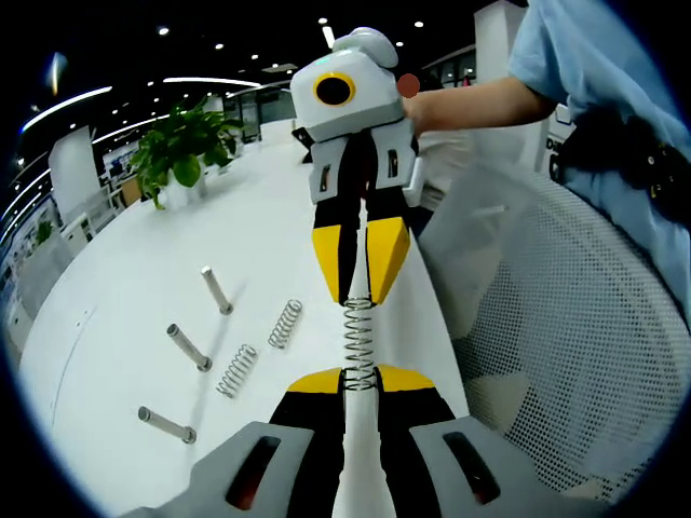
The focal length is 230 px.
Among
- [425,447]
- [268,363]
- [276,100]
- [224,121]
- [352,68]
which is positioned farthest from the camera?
[276,100]

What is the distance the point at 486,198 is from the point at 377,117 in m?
0.169

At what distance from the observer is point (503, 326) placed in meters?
0.192

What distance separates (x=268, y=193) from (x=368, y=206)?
45.7cm

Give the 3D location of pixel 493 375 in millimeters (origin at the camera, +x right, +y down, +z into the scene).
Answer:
(141, 114, 182)

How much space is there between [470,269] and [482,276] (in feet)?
0.061

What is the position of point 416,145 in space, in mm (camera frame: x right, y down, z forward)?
(43, -83, 143)

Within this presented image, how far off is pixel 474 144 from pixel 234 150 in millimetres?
844

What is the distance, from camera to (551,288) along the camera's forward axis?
0.509 ft

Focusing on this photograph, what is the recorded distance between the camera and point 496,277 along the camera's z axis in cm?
21.1

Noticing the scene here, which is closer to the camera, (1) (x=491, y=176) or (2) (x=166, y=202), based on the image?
(1) (x=491, y=176)

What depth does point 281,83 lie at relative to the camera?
420.7 cm

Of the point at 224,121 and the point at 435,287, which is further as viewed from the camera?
the point at 224,121

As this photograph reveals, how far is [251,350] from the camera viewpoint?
7.44 inches

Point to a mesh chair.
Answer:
(572, 325)

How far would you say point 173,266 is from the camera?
29.6 cm

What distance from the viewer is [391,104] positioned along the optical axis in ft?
0.423

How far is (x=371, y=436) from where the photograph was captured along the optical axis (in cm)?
13.2
